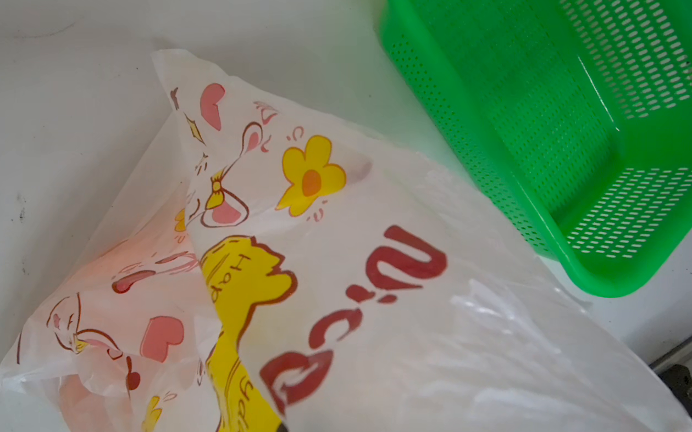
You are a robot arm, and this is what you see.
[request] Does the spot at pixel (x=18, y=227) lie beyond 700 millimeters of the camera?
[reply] nope
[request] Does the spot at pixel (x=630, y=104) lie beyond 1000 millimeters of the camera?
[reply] nope
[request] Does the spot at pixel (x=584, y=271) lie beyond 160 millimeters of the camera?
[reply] yep
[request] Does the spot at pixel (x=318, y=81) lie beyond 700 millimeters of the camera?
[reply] nope
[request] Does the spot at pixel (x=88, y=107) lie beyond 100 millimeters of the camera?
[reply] yep
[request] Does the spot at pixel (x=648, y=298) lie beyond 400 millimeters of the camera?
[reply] yep
